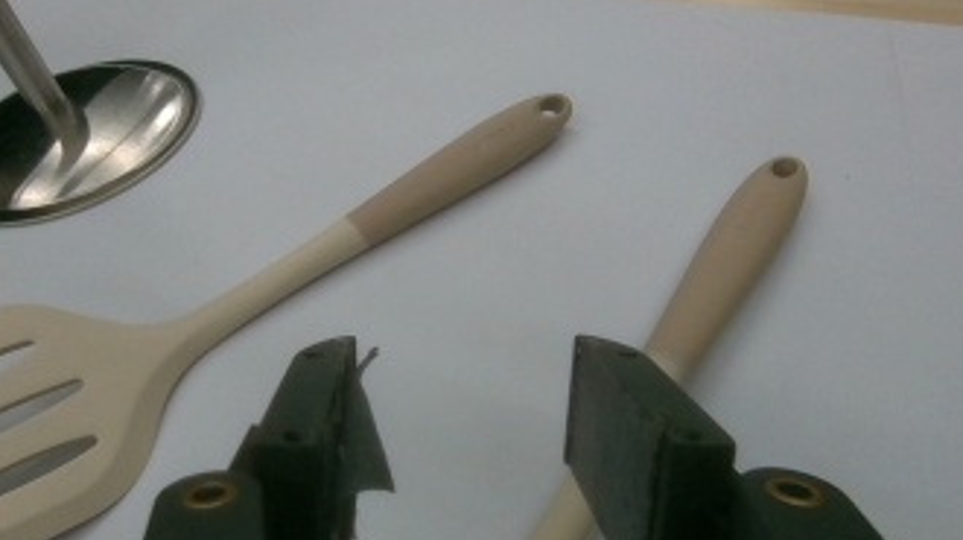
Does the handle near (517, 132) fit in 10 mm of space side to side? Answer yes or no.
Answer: no
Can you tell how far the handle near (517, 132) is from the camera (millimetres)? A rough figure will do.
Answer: 273
